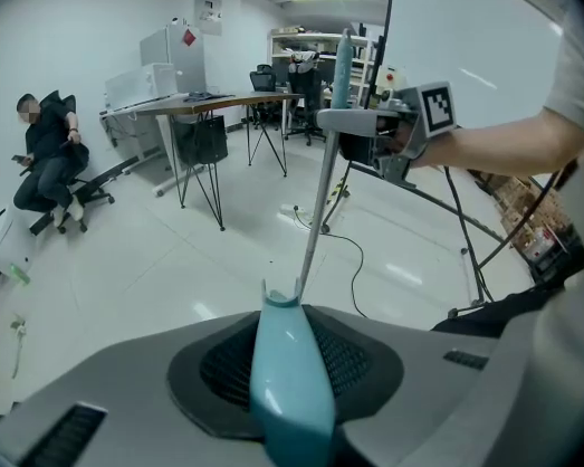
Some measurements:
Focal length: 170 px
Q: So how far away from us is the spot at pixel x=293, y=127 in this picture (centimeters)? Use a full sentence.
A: The spot at pixel x=293, y=127 is at a depth of 276 centimetres.
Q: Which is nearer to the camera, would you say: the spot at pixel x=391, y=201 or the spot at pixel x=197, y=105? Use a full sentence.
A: Comparing the spot at pixel x=391, y=201 and the spot at pixel x=197, y=105, the smaller distance from the camera belongs to the spot at pixel x=197, y=105.
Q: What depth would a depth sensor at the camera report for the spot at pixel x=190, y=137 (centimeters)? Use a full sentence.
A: The distance between the lens and the spot at pixel x=190, y=137 is 133 centimetres.
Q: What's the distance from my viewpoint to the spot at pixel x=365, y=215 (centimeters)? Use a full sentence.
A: Looking through the camera, the spot at pixel x=365, y=215 is about 130 centimetres away.
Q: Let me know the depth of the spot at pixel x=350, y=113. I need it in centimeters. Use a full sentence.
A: The spot at pixel x=350, y=113 is at a depth of 16 centimetres.
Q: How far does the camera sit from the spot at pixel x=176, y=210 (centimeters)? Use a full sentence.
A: The spot at pixel x=176, y=210 lies at roughly 110 centimetres from the camera.
